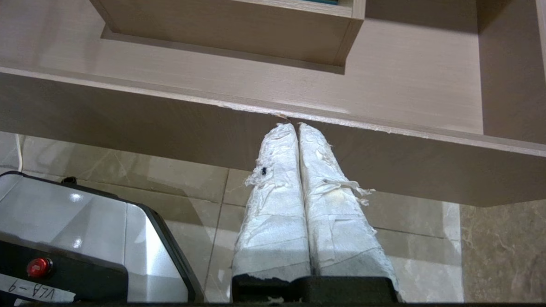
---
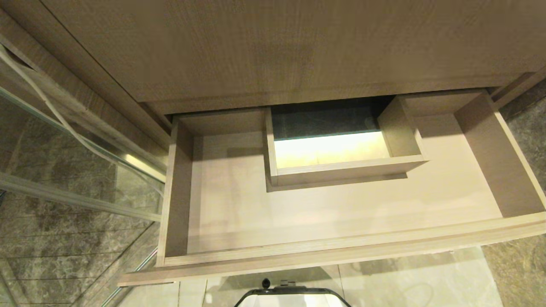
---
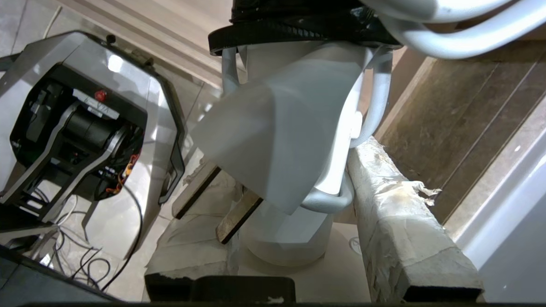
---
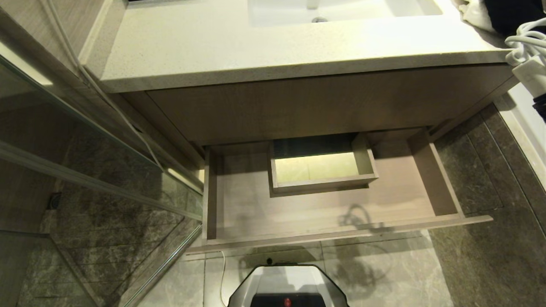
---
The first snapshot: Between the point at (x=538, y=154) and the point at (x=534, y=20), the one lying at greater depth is the point at (x=534, y=20).
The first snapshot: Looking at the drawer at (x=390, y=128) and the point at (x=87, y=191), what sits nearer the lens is the drawer at (x=390, y=128).
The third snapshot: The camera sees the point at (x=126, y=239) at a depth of 92 centimeters.
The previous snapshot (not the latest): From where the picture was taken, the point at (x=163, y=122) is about 80 centimeters away.
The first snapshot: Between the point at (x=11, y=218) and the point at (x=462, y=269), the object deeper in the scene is the point at (x=462, y=269).
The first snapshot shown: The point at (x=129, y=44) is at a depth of 49 centimeters.
